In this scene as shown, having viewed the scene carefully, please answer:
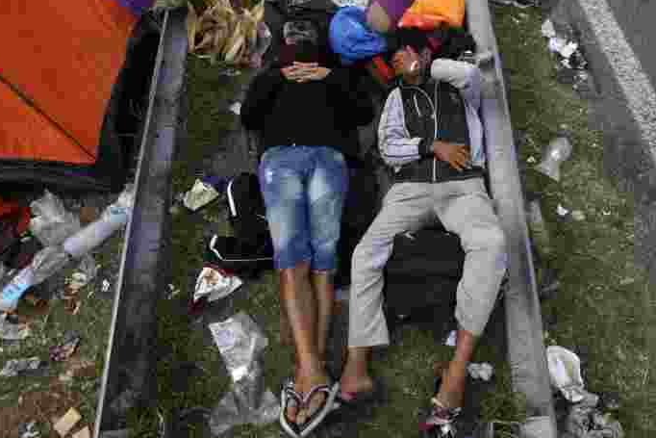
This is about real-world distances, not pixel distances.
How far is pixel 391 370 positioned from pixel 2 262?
297 centimetres

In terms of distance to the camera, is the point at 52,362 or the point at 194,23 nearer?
the point at 52,362

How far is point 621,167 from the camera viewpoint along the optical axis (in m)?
4.07

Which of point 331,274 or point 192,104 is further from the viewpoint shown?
point 192,104

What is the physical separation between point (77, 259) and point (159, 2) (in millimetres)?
2293

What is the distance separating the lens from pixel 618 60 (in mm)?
4728

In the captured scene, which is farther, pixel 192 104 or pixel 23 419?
pixel 192 104

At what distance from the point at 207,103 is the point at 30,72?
4.31 ft

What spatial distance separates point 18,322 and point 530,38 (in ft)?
16.6

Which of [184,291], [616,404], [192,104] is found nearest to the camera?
[616,404]

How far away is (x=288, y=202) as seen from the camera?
3560 millimetres

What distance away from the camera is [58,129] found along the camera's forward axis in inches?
153

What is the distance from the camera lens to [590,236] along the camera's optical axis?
3.75 meters

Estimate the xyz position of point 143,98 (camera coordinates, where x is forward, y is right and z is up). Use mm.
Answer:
(4628, -1619, 1073)

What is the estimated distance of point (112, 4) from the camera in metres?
4.47

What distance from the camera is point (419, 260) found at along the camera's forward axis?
3263mm

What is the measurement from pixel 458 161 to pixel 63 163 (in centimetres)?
293

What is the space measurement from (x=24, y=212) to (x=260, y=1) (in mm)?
2831

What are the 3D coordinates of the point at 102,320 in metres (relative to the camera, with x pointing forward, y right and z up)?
(3.73, -1.56, -0.70)

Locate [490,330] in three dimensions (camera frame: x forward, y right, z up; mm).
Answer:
(3395, 1106, -755)

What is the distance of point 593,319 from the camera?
3428mm

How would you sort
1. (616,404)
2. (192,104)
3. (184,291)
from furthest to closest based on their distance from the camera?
1. (192,104)
2. (184,291)
3. (616,404)

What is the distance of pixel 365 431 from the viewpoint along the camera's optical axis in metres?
3.17
